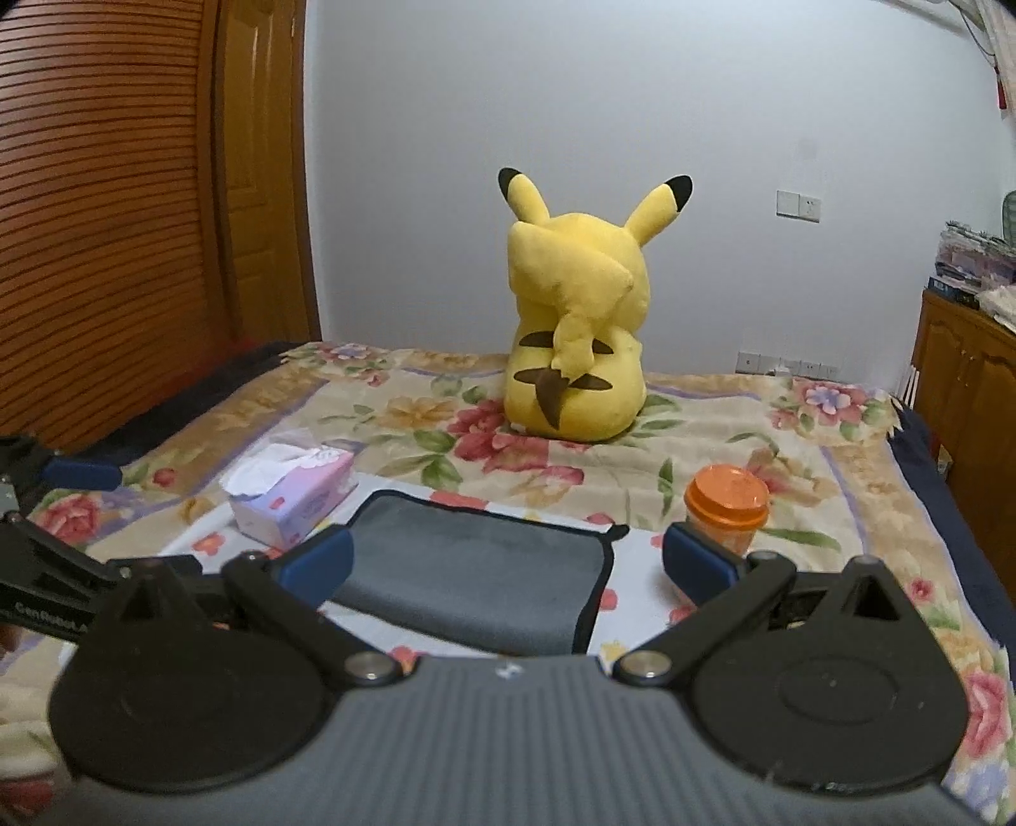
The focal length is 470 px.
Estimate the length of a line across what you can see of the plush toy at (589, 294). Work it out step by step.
Real span ~ 36.7 cm
Opposite edges: (584, 441), (593, 216)
Span in pixels = sqrt((593 - 584)**2 + (441 - 216)**2) = 225 px
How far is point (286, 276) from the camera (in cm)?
180.0
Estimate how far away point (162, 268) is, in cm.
74.9
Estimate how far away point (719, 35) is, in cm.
111.5
